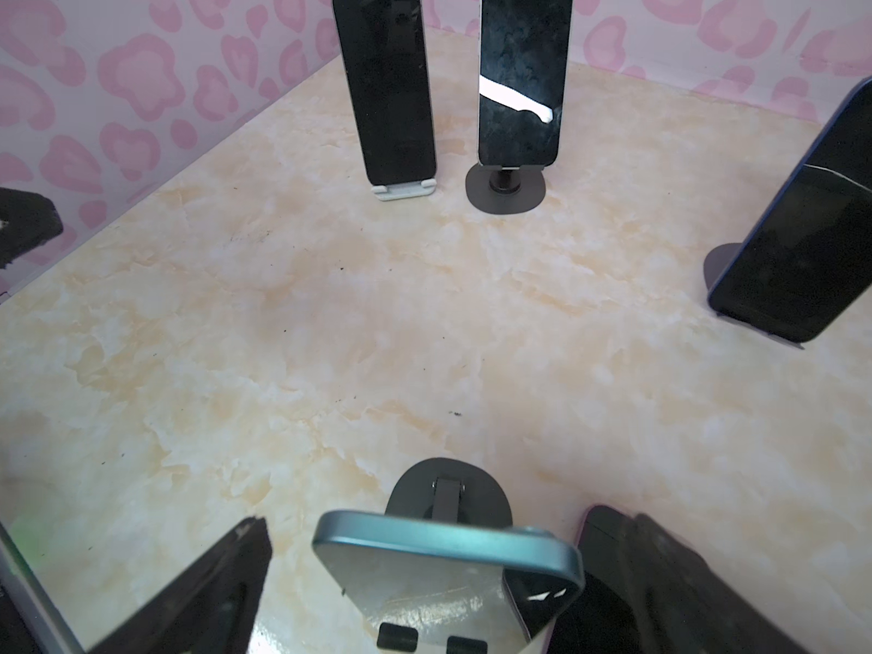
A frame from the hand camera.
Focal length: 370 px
**Question:** lateral/vertical alignment correction for the teal-plated phone stand at column 448, row 571
Reply in plain English.
**Answer:** 0.3 centimetres to the right and 0.6 centimetres down, then it's aligned.

